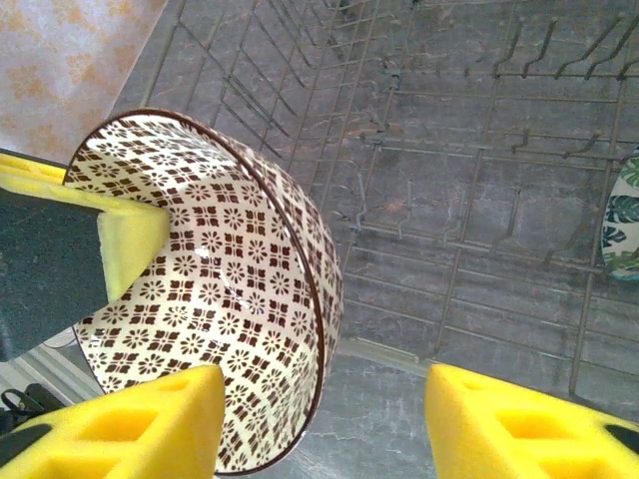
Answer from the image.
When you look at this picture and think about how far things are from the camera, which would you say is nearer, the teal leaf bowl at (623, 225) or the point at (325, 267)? The point at (325, 267), it seems.
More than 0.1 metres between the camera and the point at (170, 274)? Yep
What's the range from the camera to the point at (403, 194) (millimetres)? The point at (403, 194) sits about 444 millimetres away.
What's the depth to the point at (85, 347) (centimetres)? Looks like 15.3 centimetres.
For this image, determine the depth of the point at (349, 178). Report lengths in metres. Depth: 0.474 metres.
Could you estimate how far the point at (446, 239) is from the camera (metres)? Estimated at 0.406 metres.
